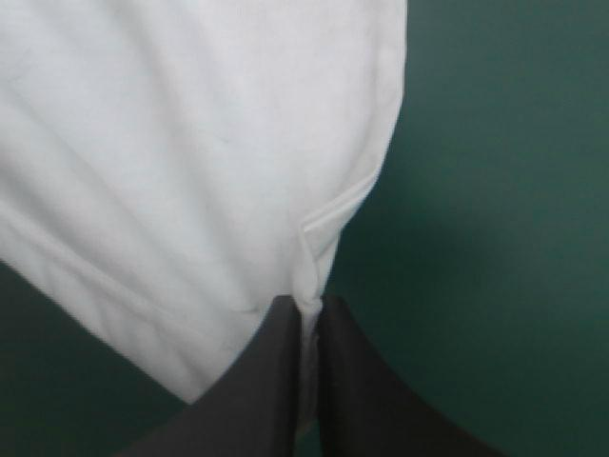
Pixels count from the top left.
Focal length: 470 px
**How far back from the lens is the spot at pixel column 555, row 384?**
About 17.2 cm

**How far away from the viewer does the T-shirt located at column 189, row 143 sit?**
About 17.0 cm

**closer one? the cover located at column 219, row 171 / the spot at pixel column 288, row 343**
The spot at pixel column 288, row 343

